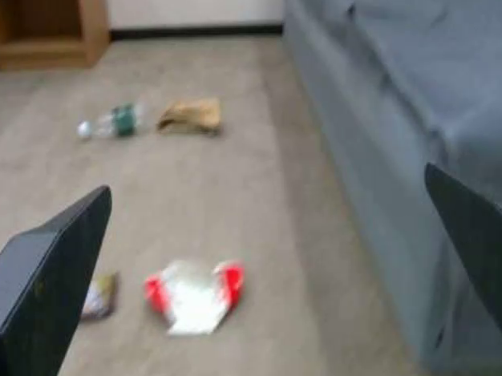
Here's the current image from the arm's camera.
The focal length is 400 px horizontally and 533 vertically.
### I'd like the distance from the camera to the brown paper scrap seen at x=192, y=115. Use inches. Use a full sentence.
Seen from the camera, the brown paper scrap seen at x=192, y=115 lies at a depth of 43.8 in.

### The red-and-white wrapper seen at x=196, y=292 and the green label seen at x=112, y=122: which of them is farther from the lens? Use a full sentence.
Of the red-and-white wrapper seen at x=196, y=292 and the green label seen at x=112, y=122, the one sitting further away is the green label.

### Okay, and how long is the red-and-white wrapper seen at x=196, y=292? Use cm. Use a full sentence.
The true length of the red-and-white wrapper seen at x=196, y=292, not its pixel size, is 14.6 cm.

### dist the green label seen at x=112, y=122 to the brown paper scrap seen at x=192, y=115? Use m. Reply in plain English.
Straight-line distance, the green label seen at x=112, y=122 to the brown paper scrap seen at x=192, y=115: 0.221 m.

